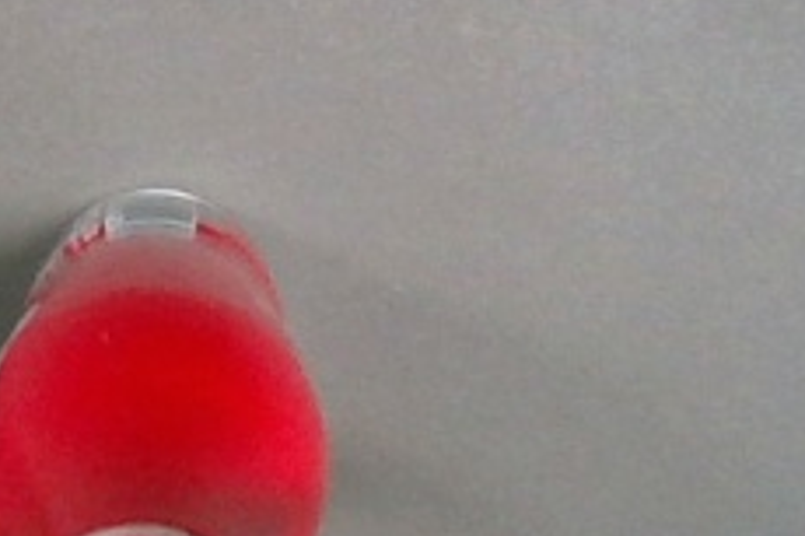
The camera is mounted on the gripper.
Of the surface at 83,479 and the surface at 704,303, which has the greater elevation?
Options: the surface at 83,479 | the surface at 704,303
the surface at 83,479

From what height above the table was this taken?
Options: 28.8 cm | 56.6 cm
28.8 cm

